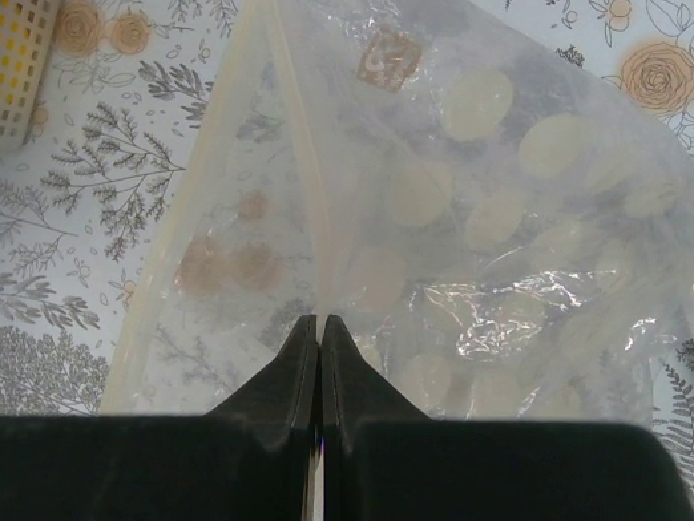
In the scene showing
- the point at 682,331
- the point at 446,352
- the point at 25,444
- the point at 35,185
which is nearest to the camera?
the point at 25,444

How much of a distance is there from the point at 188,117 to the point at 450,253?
0.189 m

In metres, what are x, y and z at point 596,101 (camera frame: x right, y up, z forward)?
(0.138, 0.088, 0.292)

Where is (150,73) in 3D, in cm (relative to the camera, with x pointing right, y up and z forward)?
(-12.9, 12.3, 33.7)

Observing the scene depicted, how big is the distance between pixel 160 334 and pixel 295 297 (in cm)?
9.7

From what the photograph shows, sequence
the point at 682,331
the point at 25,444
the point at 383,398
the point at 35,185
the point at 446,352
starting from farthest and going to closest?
the point at 35,185 → the point at 446,352 → the point at 682,331 → the point at 383,398 → the point at 25,444

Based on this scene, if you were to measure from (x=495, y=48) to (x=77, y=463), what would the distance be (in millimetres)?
317

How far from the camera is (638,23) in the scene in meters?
0.284

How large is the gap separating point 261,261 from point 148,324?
0.296 ft

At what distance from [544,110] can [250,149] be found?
0.180m

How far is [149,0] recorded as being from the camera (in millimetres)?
334

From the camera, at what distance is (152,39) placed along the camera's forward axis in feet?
1.101

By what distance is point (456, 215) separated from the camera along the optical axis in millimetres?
327

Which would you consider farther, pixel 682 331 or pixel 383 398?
pixel 682 331

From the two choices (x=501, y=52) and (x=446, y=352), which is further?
(x=446, y=352)

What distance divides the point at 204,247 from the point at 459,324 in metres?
0.172

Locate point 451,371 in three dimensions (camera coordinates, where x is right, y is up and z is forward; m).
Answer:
(0.066, -0.071, 0.335)

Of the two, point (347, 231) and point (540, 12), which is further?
point (347, 231)

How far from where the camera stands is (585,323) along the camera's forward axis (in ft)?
1.000

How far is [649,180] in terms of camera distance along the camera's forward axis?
0.951ft

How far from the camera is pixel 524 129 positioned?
309 mm

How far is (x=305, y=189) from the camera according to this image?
344 millimetres

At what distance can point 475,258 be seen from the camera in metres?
0.327
